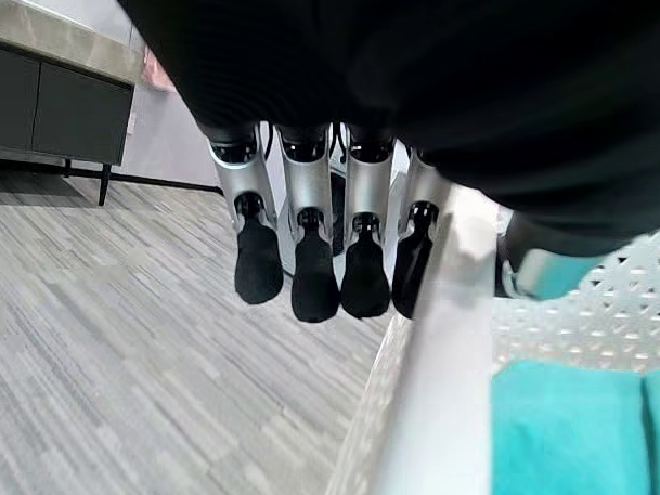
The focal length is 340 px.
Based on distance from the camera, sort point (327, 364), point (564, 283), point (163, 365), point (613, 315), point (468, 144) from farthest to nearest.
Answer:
point (327, 364) > point (163, 365) > point (613, 315) > point (564, 283) > point (468, 144)

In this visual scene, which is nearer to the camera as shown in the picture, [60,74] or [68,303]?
[68,303]

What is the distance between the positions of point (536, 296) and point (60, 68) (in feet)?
6.140

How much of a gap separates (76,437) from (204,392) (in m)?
0.312

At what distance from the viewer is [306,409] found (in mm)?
1082

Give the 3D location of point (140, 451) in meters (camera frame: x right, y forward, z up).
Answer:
(-0.453, 0.788, -0.487)

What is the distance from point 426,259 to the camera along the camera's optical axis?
0.375 feet

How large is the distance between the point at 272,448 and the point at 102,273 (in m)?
0.942

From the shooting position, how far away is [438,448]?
0.069 metres

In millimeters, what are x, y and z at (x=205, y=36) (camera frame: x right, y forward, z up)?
(-22, 64, 38)

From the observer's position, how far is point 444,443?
0.070 metres

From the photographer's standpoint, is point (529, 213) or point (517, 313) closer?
point (529, 213)

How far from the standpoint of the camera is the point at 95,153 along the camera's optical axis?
1656mm

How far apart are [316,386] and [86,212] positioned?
4.596 feet

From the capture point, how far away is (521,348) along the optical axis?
0.236 metres

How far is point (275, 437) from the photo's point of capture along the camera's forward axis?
95.5 centimetres

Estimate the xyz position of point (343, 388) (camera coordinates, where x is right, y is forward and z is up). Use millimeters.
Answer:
(45, 1235, -533)

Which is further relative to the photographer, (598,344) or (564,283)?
(598,344)

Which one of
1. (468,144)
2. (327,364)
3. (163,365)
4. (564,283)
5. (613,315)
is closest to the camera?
(468,144)

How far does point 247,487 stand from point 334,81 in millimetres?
987

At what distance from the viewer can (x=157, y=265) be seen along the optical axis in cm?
150.3

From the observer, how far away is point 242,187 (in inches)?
4.91

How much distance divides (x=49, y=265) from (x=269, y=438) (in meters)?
1.016
